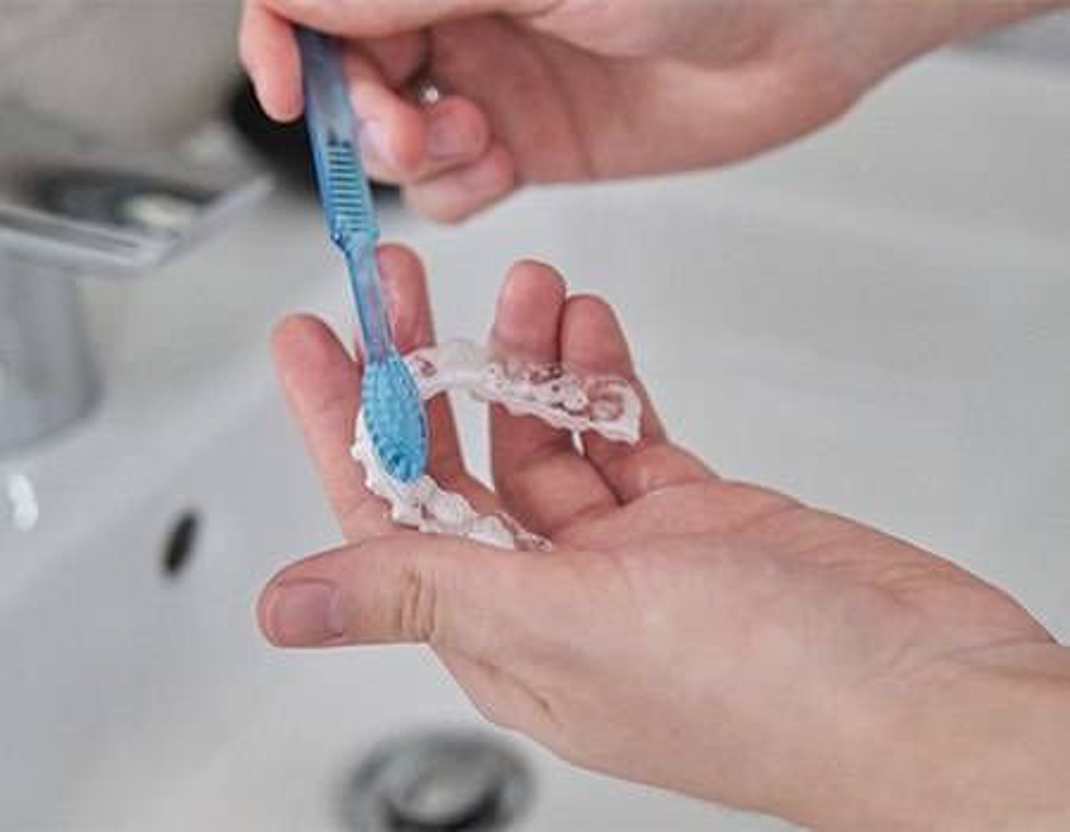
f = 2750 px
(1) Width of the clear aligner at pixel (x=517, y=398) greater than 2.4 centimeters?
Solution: yes
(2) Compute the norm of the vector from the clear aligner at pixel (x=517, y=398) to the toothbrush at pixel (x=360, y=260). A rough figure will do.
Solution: The distance is about 5 centimeters.
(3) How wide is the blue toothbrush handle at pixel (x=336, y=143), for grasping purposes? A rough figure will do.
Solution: 1 centimeter or so.
